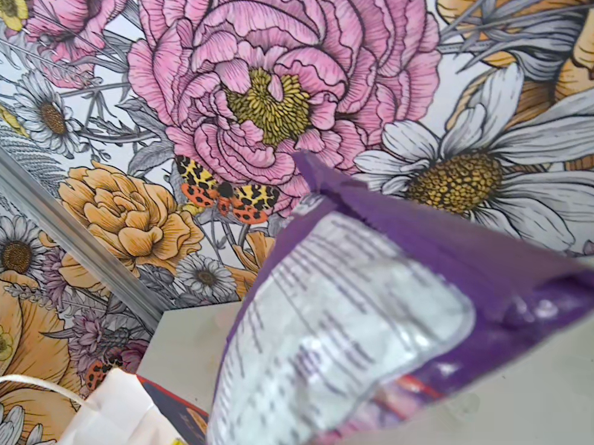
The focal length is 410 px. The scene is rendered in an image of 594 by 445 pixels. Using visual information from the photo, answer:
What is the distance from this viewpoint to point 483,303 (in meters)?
0.067

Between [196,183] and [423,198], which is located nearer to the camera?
[423,198]

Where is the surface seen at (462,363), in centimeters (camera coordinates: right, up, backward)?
(2.5, -2.1, -6.8)

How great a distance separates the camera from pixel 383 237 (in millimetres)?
81

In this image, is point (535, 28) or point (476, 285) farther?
point (535, 28)

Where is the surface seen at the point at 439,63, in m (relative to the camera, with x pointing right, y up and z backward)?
(0.126, 0.137, -0.418)

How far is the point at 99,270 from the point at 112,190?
0.676 feet

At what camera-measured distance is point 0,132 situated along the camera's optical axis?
1.987ft

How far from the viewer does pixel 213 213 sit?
0.627m

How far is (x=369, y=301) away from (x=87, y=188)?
0.694 metres

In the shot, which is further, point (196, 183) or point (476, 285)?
point (196, 183)

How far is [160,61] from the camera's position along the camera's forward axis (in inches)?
18.60

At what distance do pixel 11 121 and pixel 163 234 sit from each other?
291mm

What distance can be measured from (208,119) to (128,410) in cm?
33.2

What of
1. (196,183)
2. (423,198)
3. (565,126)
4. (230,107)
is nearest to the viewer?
(565,126)

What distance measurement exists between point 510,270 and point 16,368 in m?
0.767

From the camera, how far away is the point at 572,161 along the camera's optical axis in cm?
45.9

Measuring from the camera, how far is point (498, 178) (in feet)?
1.596

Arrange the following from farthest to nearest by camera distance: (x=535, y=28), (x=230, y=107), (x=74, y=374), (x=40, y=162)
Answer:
(x=74, y=374)
(x=40, y=162)
(x=230, y=107)
(x=535, y=28)

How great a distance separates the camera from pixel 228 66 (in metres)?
0.461

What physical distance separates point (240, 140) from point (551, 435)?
43.4cm

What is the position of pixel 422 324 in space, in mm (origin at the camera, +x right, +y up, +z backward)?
(19, -16, -69)

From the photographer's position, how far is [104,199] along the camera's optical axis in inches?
26.08
